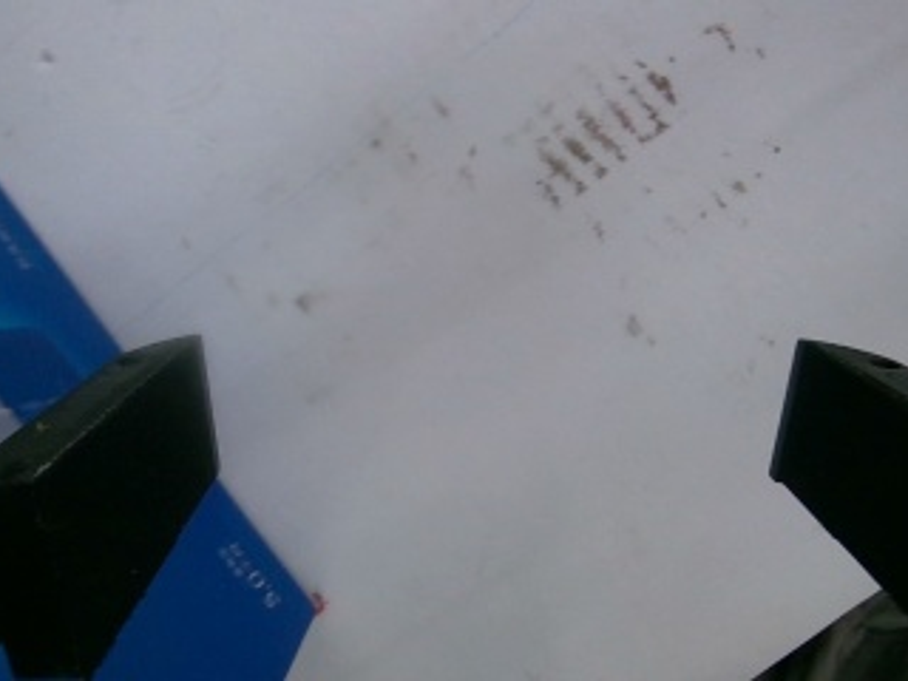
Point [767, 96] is 0.0 in above the table.
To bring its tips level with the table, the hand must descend 6.2 in.
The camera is 10.7 in above the table.
